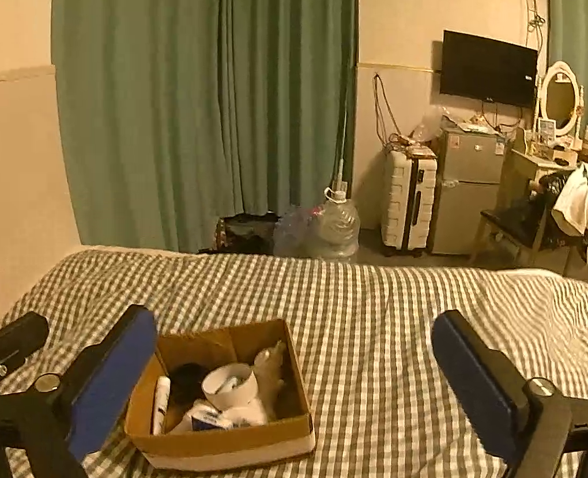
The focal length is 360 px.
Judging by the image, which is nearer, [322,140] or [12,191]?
[12,191]

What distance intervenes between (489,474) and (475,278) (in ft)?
1.625

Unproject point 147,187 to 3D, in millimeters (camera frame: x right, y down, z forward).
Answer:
(-683, -229, 1528)

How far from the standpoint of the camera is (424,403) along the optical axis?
1.457 ft

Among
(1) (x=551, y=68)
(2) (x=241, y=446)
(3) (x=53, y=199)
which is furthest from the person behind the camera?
(1) (x=551, y=68)

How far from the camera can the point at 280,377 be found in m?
0.500

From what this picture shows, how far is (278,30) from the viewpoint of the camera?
189.9 centimetres

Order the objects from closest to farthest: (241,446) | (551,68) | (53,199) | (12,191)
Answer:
(241,446), (12,191), (53,199), (551,68)

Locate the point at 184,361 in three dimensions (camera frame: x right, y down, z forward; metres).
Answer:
(-0.170, 0.195, 0.511)

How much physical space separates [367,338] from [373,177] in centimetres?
193.5

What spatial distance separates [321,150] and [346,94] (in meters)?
0.404

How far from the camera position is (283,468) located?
39.7cm

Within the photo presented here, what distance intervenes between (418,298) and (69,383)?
0.668 metres

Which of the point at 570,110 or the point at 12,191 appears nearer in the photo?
the point at 12,191

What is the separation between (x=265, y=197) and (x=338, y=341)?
1.918m

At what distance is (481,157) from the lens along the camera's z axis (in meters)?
1.871

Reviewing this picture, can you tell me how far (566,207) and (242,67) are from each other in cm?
197.8

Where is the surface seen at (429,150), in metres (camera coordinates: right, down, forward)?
(0.822, -0.524, 1.968)

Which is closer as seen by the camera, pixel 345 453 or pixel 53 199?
pixel 345 453

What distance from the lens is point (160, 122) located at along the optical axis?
156.0 cm

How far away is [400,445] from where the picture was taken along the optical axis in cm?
39.5

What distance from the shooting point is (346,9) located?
1832 mm

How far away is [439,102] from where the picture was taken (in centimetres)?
209.3
